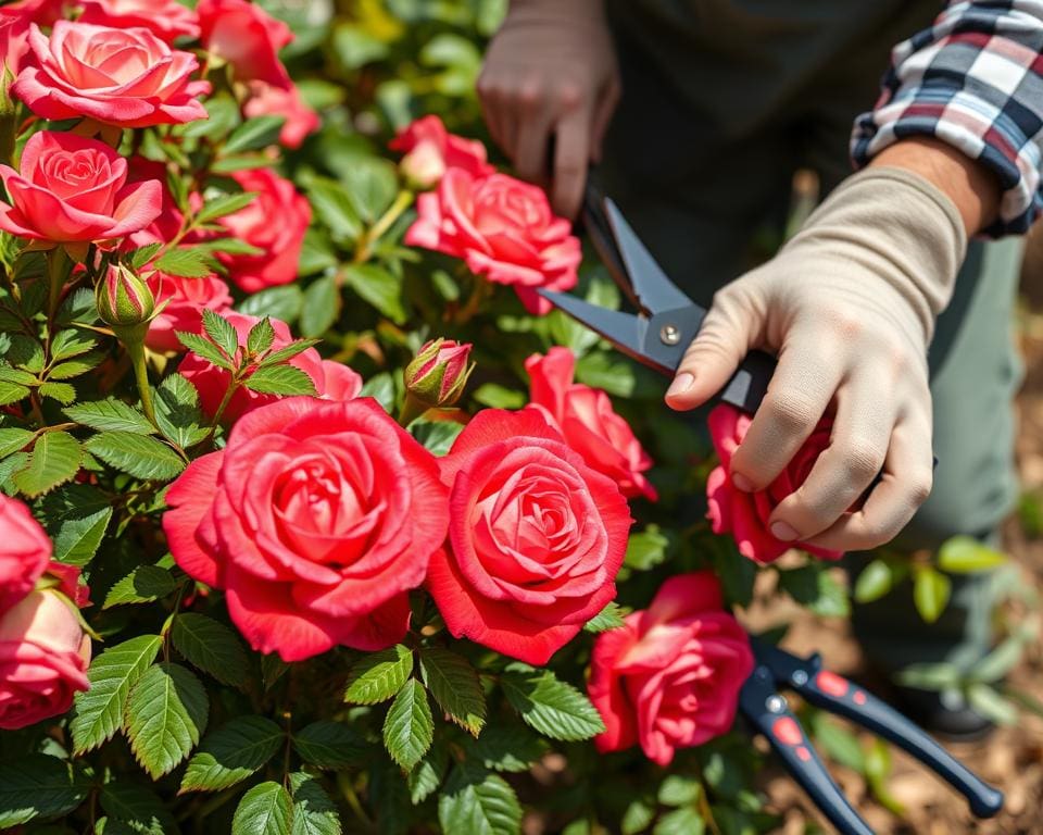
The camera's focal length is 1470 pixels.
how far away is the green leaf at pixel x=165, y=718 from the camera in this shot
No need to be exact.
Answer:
556 mm
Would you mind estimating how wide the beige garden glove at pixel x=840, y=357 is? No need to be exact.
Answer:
98 mm
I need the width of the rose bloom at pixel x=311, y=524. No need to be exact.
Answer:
91 mm
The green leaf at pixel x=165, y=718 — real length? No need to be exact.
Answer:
44 mm
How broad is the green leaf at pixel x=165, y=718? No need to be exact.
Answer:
30 mm
